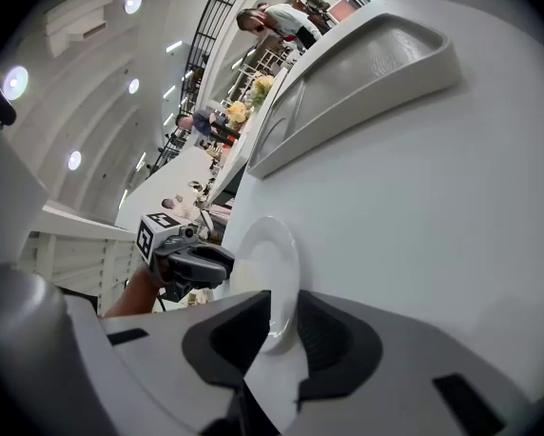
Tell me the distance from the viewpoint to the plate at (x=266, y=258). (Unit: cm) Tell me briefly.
About 16.3 cm.

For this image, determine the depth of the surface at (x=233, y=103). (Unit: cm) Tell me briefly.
The surface at (x=233, y=103) sits about 74.9 cm away.

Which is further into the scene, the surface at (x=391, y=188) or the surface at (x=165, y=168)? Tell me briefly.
The surface at (x=165, y=168) is deeper.

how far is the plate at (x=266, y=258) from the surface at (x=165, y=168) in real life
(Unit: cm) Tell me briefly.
It comes to 579.3 cm.

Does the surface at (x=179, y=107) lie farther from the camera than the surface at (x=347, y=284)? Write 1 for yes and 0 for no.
1

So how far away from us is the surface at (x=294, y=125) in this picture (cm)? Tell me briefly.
It's 18.9 cm away.

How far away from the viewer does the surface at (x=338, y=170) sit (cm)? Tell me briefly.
11.3 cm, roughly.

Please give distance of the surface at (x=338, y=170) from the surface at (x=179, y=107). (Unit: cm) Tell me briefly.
Roughly 731.5 cm in a straight line.

